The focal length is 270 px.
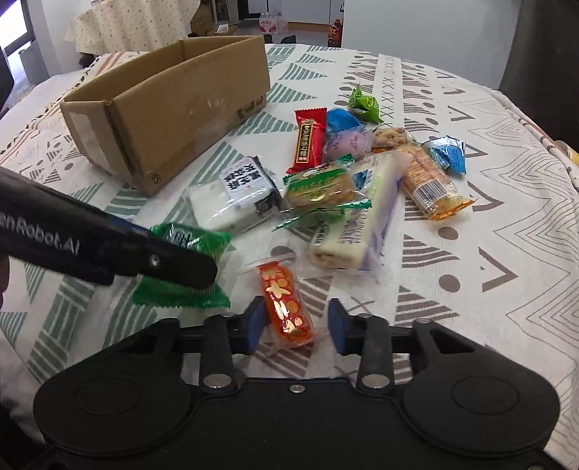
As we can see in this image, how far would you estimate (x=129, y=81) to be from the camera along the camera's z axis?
0.832 feet

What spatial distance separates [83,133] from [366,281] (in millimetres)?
303

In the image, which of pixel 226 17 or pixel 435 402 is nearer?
pixel 435 402

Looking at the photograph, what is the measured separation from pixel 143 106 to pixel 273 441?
223mm

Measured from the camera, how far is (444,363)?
0.057 meters

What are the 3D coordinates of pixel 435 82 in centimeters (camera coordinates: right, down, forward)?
(23.7, -26.7, 36.1)

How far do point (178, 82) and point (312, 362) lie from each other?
0.771 feet

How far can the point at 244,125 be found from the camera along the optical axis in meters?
0.290

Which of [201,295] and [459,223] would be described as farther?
[459,223]

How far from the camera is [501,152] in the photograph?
253 millimetres

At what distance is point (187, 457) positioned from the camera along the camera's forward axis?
1.30 inches

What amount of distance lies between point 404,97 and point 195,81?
28.8cm

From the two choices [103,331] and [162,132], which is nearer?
[103,331]

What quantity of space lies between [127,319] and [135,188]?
0.135 m

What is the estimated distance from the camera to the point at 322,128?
0.763ft

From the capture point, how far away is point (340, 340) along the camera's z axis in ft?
0.312

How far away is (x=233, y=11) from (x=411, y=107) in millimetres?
3331

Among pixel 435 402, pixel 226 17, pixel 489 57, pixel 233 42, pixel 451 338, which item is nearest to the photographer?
pixel 435 402

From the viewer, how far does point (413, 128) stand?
28.5cm

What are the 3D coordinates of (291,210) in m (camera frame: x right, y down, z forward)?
(-0.004, -0.020, 0.192)

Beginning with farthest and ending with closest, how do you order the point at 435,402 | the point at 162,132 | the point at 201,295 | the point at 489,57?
the point at 489,57 → the point at 162,132 → the point at 201,295 → the point at 435,402

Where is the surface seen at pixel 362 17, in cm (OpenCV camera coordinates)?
(33.7, -113.0, 100.5)

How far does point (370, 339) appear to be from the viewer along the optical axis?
0.078m
